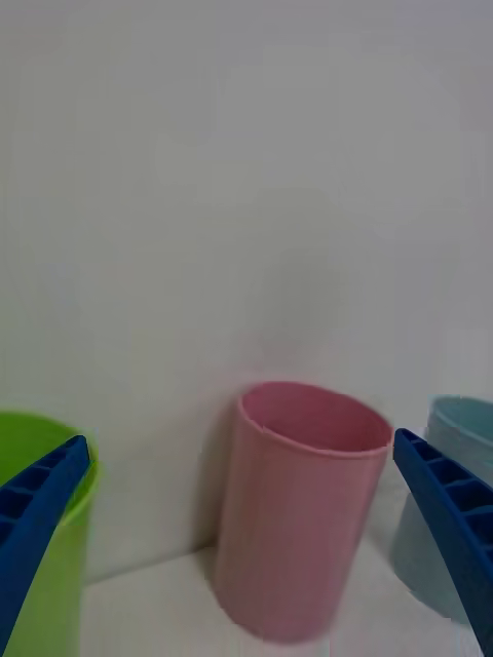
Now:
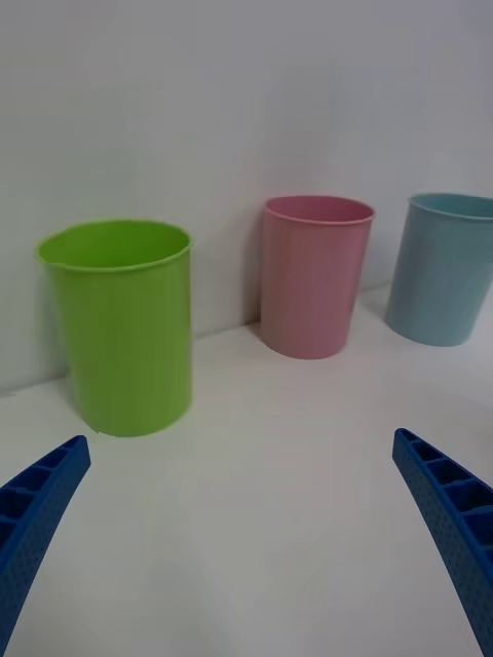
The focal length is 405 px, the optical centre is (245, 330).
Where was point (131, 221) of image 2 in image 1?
[29, 412]
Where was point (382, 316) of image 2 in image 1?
[386, 553]
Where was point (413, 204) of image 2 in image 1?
[439, 417]
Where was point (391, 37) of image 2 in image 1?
[412, 220]
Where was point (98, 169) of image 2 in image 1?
out of view
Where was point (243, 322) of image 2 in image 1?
[193, 548]
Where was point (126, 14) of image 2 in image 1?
[81, 147]
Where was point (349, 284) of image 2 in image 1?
[351, 534]
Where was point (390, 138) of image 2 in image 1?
[405, 324]
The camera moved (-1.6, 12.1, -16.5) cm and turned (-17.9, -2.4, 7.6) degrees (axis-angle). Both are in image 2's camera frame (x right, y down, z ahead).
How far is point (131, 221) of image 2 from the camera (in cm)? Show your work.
In image 1: (29, 412)
Lens distortion: small
Without the rotation = (29, 412) rotated by (17.9, 2.4, -7.6) degrees = (59, 310)
Disparity in y = 310 − 221 = 89 px
Pixels from centre = 310 − 330 = -20 px
Depth = (focal length × move down − pixels from centre × move ahead) / disparity = (405 × 12.1 − (-20) × (-16.5)) / 89 = (4900.5 − 330) / 89 = 4570.5 / 89 = 51.4 cm
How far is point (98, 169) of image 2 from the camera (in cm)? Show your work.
In image 1: out of view, so can't triangulate
Depth ≈ 49.3 cm
